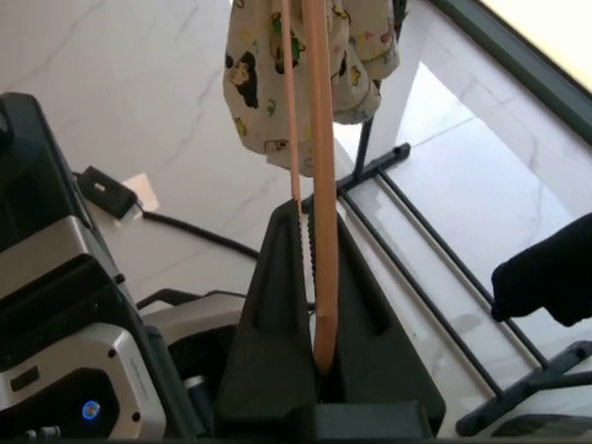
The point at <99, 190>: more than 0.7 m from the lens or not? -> yes
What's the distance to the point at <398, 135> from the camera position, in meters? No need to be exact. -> 1.10
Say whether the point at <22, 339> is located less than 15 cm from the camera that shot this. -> no
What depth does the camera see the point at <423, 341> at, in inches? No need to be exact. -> 36
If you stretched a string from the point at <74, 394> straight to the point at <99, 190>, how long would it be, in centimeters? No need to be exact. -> 91
